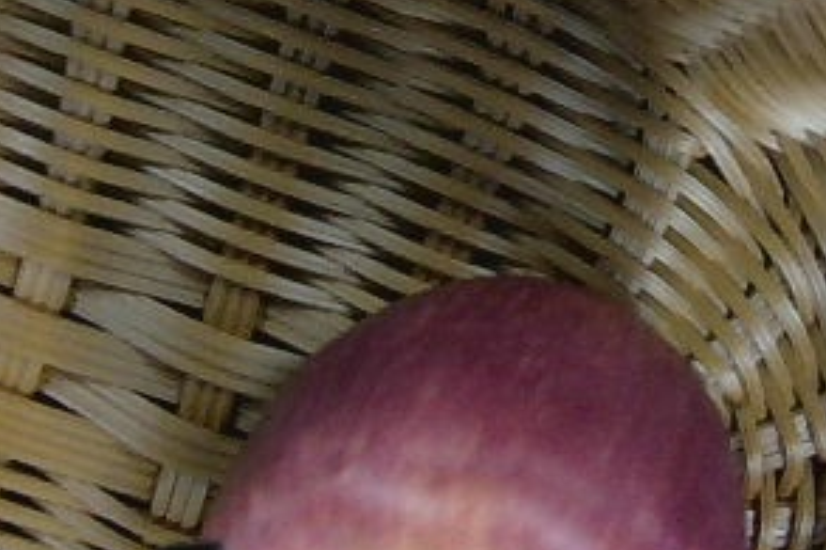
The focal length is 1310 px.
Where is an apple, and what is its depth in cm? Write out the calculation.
Pixel: (477, 523)
Endpoints: (210, 523), (742, 523)
Size in the image = 742 - 210 = 532 px
Actual size ≈ 7.3 cm
Depth = focal length * actual size / size in the image = 1310 * 7.3 / 532 = 18.0 cm
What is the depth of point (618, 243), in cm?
20.9
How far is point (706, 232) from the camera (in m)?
0.208
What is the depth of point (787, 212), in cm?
20.4
